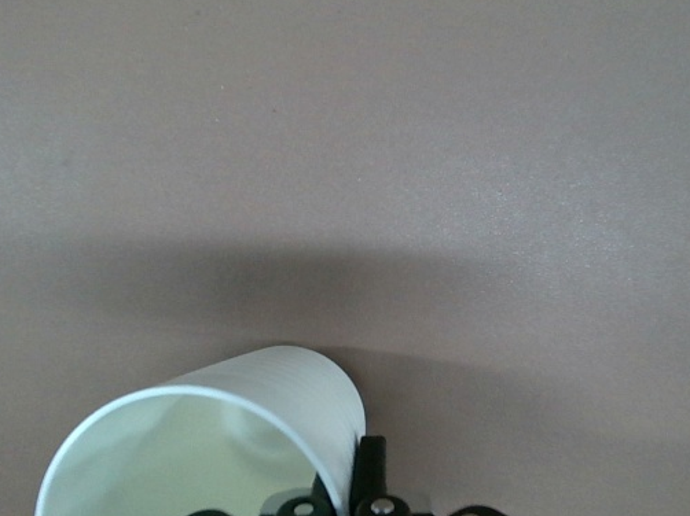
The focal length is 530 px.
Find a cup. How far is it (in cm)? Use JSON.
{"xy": [241, 431], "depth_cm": 19.9}
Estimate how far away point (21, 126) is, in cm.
20.8
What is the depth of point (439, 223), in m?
0.201
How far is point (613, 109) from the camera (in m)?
0.196
